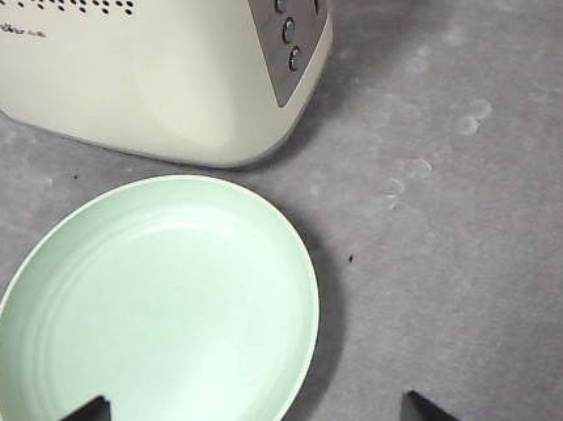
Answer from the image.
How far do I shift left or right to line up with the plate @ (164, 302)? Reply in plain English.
5.7 centimeters to the left, approximately.
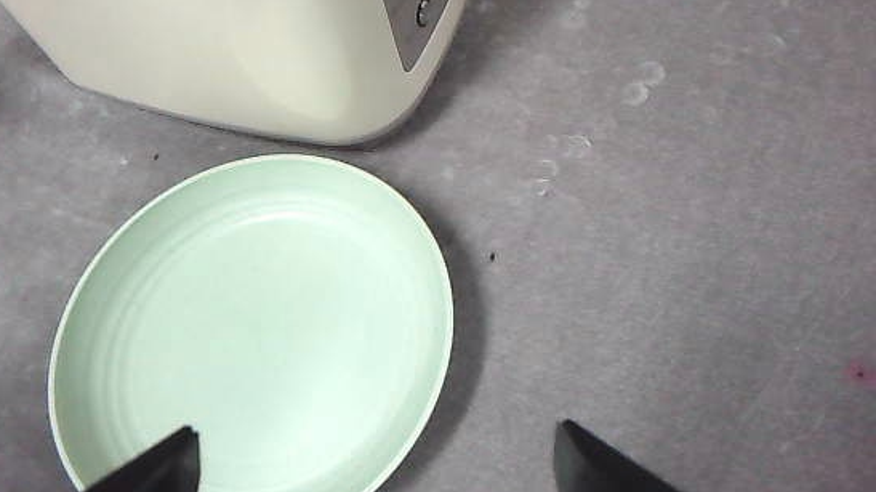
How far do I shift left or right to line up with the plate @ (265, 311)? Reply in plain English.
5.7 centimeters to the left, approximately.
